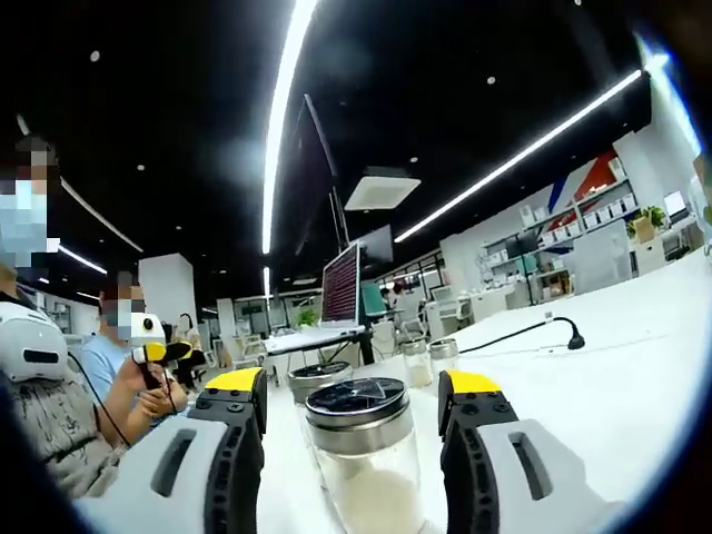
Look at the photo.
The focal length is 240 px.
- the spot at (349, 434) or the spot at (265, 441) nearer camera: the spot at (349, 434)
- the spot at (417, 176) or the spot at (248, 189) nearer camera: the spot at (248, 189)
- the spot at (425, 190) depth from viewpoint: 3.68 meters
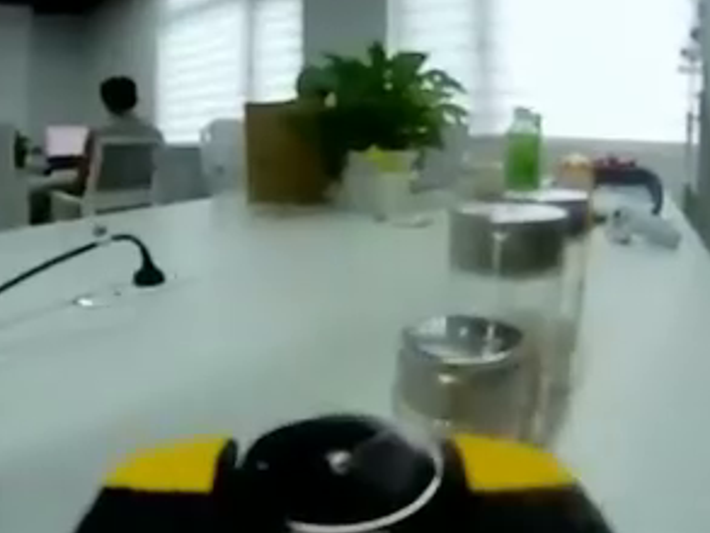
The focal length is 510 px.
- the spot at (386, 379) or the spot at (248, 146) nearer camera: the spot at (386, 379)
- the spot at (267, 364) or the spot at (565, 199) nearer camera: the spot at (565, 199)
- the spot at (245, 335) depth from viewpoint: 0.40 meters
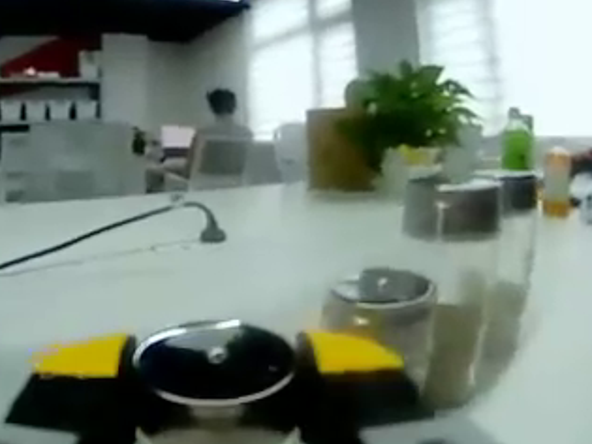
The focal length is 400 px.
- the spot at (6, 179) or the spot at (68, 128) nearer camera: the spot at (68, 128)
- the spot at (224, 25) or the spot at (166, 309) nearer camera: the spot at (166, 309)
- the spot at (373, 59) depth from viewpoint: 3.03 meters
